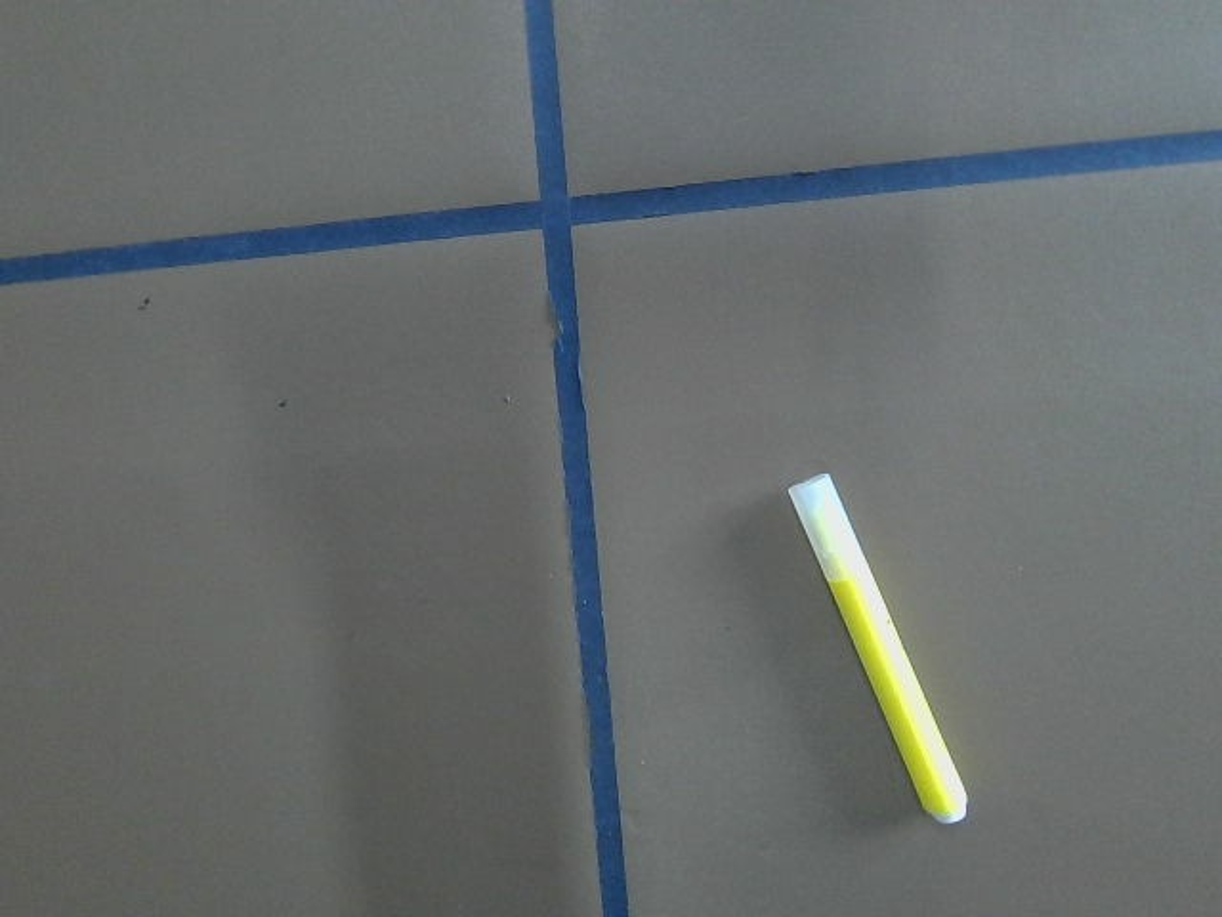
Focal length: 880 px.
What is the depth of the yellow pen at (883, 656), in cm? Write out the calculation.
Real span ≈ 13.7 cm
Opposite edges: (808, 481), (954, 822)
Apparent span = √((954 - 808)² + (822 - 481)²) = 371 px
Distance from the camera = focal length · real span / apparent span = 880 · 13.7 / 371 = 32.5 cm
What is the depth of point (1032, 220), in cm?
30.7
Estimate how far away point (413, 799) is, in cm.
34.2
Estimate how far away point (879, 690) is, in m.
0.32
